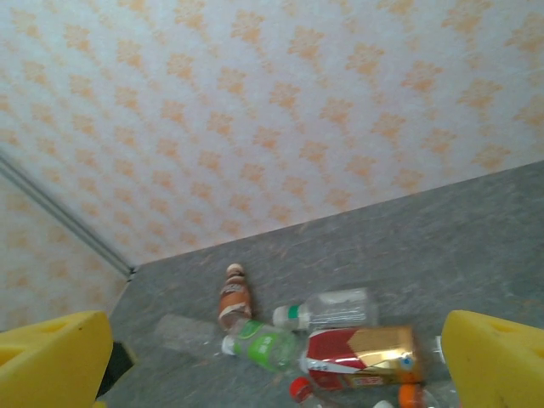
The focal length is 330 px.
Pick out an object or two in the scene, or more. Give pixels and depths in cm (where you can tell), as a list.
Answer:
- red-and-gold bottle (365, 357): 40.5 cm
- clear bottle (331, 307)

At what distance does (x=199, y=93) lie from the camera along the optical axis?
60.7cm

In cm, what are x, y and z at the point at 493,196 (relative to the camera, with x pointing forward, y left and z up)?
(55.7, -36.9, 0.8)

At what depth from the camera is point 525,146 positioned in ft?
1.815

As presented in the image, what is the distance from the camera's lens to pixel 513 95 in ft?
1.658

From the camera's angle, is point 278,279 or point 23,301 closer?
point 278,279

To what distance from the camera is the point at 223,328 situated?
591mm

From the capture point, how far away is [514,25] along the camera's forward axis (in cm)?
44.8

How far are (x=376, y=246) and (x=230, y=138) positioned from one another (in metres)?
0.347

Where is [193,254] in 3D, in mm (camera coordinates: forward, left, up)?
(893, 221, -143)

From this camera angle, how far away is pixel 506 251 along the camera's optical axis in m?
0.480

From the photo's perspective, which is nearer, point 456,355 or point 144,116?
point 456,355

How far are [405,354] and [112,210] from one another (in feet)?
2.570

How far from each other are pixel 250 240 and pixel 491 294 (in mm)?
510

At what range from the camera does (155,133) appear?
68.6 centimetres

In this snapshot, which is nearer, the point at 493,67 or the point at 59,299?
the point at 493,67

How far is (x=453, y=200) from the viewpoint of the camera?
1.950 ft

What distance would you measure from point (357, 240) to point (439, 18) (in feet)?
1.256
